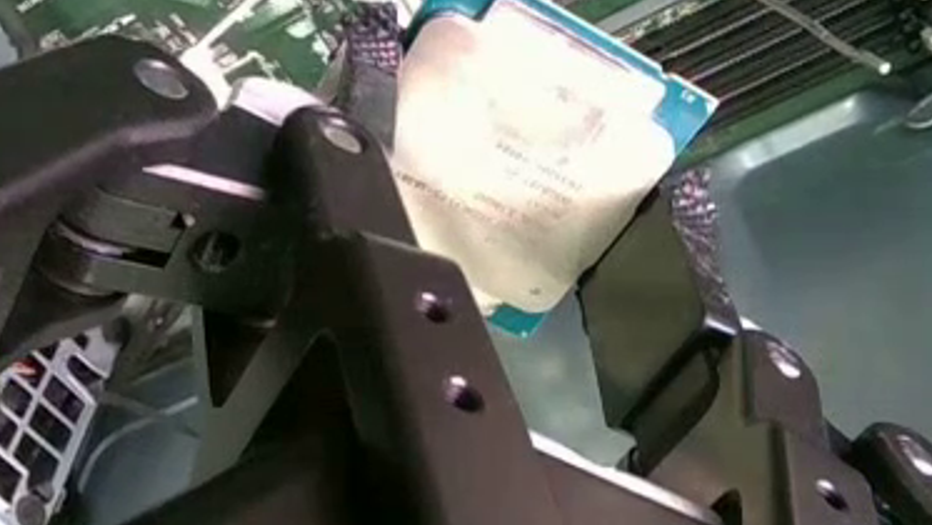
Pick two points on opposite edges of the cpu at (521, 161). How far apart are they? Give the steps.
True size ≈ 3.9 cm
Opposite edges: (398, 88), (625, 223)
Apparent size = √((625 - 398)² + (223 - 88)²) = 264 px
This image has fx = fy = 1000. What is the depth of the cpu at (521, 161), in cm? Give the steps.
Distance from the camera = focal length × true size / apparent size = 1000 × 3.9 / 264 = 14.8 cm
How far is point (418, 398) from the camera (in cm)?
7.6
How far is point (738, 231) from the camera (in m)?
0.280
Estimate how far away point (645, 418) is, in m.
0.128
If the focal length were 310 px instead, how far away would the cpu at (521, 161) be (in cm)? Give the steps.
Distance from the camera = focal length × true size / apparent size = 310 × 3.9 / 264 = 4.6 cm
